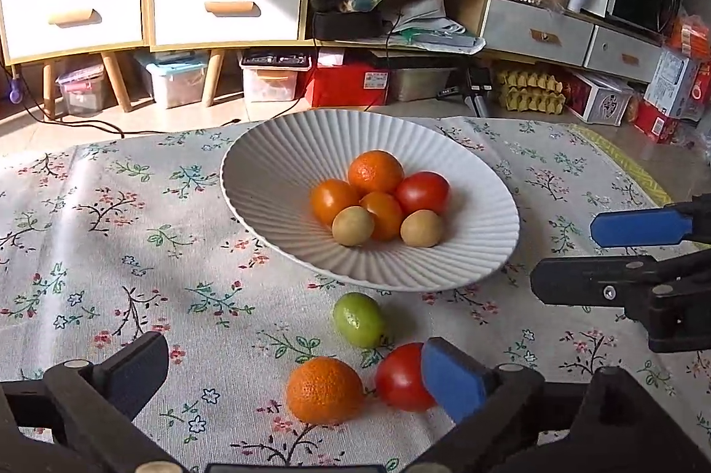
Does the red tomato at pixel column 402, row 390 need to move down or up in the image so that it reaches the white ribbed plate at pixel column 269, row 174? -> up
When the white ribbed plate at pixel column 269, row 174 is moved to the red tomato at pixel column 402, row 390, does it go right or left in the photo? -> right
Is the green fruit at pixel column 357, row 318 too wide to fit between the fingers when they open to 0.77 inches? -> yep
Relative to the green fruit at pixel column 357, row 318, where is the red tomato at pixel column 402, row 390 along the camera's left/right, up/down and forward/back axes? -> 0.7 inches right, then 1.2 inches down, then 1.2 inches back
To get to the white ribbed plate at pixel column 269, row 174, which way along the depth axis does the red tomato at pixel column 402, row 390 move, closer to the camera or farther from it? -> farther
